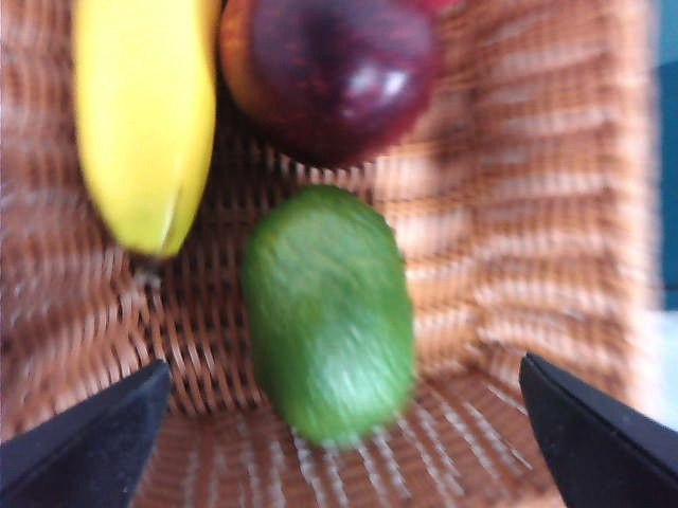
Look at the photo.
Input: Suppose something hits the avocado on the side opposite the banana. Does the avocado move left or right in the image?
Output: left
Input: Scanning the photo from the right edge inward, does the avocado show up later than the banana?
Output: no
Input: If a printer prints this photo starting from its bottom edge, which of the dark maroon fruit at [331, 76] or the avocado gets printed first?
Output: the avocado
Input: If a horizontal line sweeps down the photo from its top edge, which would it touch first, the avocado or the banana?
Output: the banana
Input: If the hand sits mid-frame, which side of it, right or left, has less room to spare because of the wicker basket at [514, 196]?
Output: right
